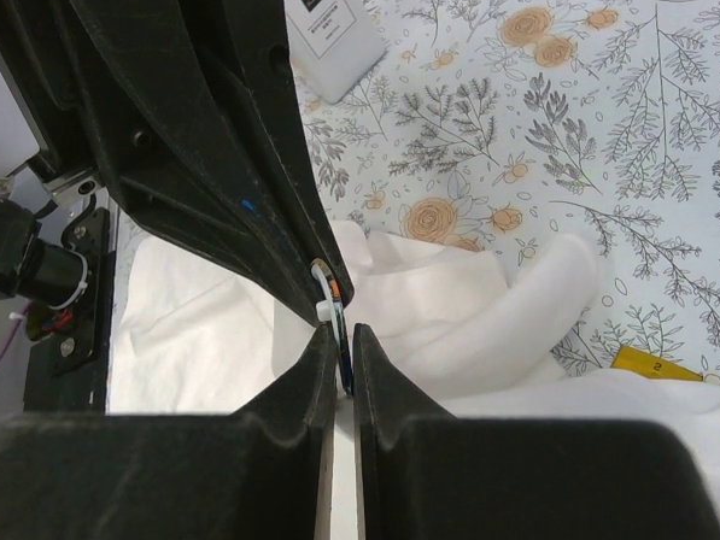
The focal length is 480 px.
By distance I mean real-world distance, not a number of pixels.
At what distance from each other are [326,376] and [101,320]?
0.466 metres

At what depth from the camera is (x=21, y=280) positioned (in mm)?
447

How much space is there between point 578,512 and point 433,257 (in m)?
0.290

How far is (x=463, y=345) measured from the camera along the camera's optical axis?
22.8cm

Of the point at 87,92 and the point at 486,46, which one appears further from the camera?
the point at 486,46

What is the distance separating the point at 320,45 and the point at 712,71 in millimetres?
280

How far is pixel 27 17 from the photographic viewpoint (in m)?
0.102

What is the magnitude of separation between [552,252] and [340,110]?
10.35 inches

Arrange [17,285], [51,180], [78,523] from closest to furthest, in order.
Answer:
[78,523] < [51,180] < [17,285]

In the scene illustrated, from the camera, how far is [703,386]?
0.759 feet

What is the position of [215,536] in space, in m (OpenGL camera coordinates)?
(-0.009, -0.017, -0.029)

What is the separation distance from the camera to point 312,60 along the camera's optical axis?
1.329 ft

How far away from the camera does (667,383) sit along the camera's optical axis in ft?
0.782

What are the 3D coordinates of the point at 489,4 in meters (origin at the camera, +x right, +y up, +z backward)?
(0.111, 0.229, -0.409)

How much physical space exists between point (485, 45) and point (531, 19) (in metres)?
0.039

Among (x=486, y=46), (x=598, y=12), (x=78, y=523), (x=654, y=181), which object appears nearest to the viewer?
(x=78, y=523)

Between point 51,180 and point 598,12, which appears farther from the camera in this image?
point 598,12

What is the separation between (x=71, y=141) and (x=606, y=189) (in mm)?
288

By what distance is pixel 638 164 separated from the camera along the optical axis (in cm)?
29.5

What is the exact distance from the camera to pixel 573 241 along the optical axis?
256mm

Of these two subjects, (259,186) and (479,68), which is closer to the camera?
(259,186)

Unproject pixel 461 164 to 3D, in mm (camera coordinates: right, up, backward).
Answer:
(75, 79, -355)

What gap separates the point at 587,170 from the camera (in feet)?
1.012
